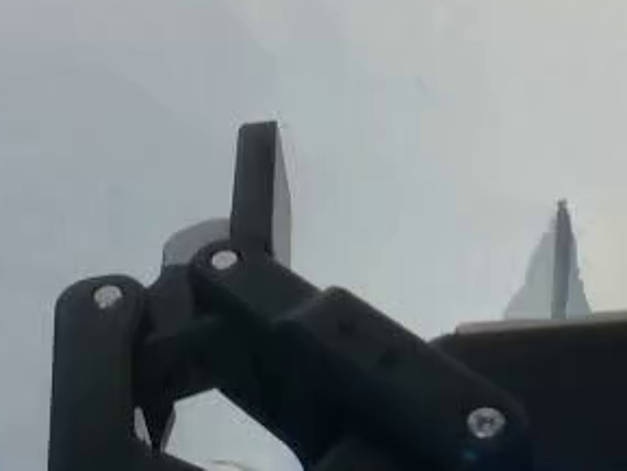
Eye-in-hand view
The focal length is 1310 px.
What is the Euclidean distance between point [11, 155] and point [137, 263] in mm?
95 mm
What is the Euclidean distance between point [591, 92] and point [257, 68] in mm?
163 mm
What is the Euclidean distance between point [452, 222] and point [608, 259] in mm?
91 mm
